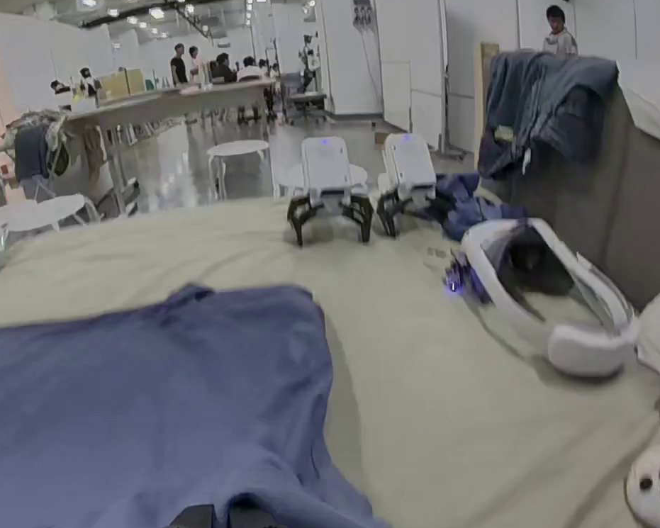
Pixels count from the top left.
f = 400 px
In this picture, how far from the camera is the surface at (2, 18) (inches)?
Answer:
around 172 in
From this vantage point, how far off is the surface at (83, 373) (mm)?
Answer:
around 384 mm
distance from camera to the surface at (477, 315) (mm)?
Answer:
around 538 mm
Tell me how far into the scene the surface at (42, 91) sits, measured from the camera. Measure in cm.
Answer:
around 549 cm
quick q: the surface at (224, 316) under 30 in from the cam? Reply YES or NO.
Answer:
YES
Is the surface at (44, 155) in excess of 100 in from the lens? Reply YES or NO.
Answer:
NO
